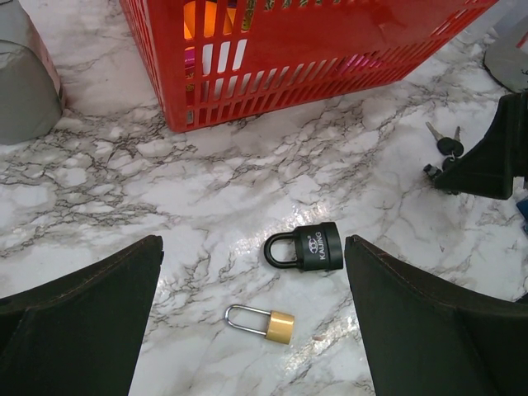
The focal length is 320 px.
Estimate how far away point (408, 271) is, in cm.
9.8
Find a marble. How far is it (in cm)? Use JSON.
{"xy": [110, 179], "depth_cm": 35.6}
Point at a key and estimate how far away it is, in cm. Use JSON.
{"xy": [448, 146], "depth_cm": 49.6}
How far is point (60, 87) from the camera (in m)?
0.352
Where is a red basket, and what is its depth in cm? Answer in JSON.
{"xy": [316, 49], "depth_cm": 32.2}
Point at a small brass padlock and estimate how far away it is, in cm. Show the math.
Pixel: (279, 330)
Edges: (256, 333), (261, 310)
Size in pixels = √((261 - 256)² + (333 - 310)²) = 24 px
Actual size ≈ 2.4 cm
Depth = focal length × actual size / size in pixels = 320 × 2.4 / 24 = 32.0 cm
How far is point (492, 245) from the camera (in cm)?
46.6
